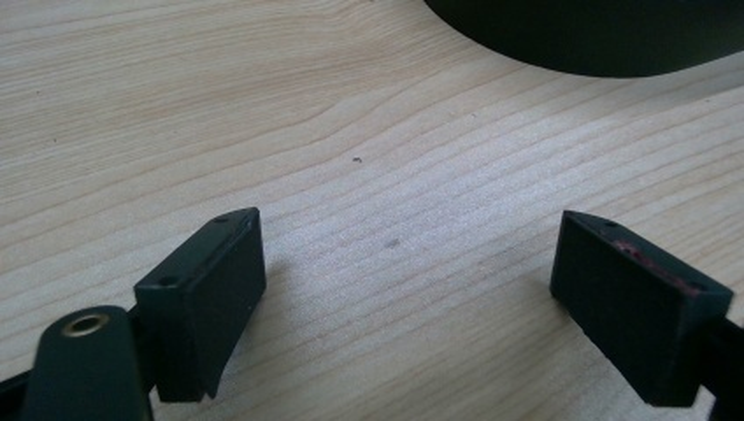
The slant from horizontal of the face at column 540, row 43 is 90°.
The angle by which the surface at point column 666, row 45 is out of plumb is 2°.
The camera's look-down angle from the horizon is 61°.
